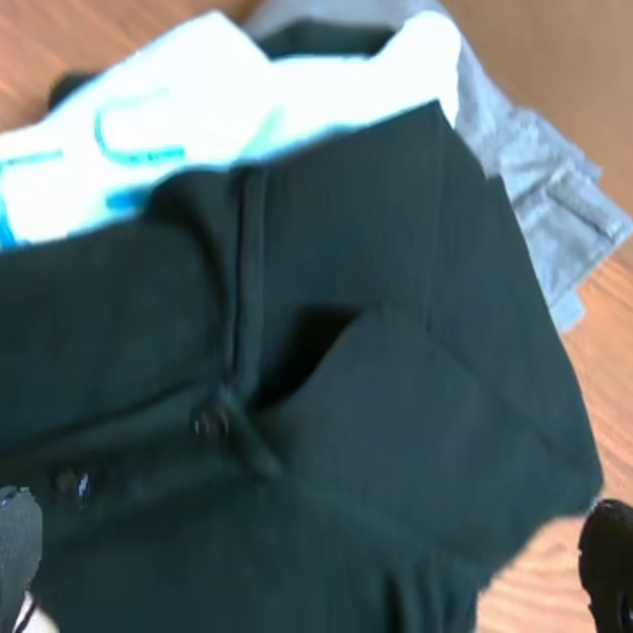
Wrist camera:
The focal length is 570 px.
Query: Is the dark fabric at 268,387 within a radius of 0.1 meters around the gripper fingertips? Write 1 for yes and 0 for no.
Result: 1
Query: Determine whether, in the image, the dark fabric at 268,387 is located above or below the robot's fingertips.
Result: above
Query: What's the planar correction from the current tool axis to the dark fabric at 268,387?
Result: 0.014 meters left and 0.025 meters down
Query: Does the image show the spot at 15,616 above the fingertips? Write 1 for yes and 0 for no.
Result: 0
